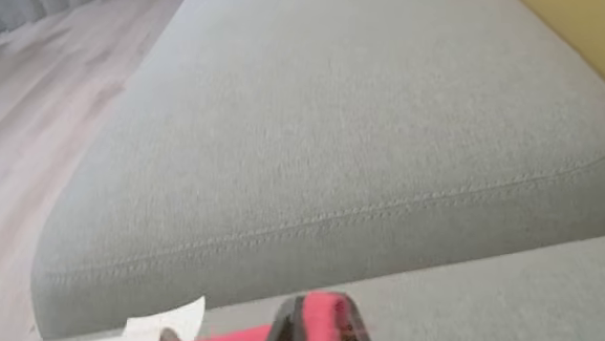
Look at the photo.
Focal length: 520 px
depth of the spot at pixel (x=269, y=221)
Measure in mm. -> 405
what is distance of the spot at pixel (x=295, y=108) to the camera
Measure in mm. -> 498
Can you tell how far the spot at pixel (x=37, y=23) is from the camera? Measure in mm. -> 3418
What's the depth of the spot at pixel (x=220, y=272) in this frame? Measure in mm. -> 403
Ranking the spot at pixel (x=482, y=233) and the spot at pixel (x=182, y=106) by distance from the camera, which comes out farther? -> spot at pixel (x=182, y=106)
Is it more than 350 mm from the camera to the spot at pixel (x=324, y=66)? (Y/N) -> Y
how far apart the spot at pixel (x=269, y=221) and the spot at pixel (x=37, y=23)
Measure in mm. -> 3541
